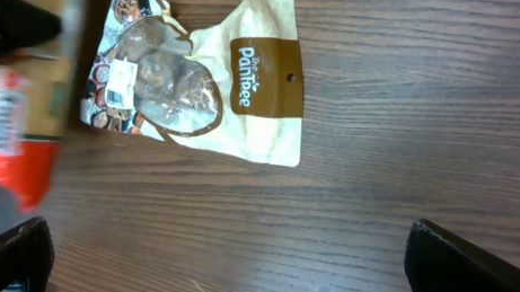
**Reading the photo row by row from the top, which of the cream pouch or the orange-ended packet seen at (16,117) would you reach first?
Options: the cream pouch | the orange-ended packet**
the cream pouch

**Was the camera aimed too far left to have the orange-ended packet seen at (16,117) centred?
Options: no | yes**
no

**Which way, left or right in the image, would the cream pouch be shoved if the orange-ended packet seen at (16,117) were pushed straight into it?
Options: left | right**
right

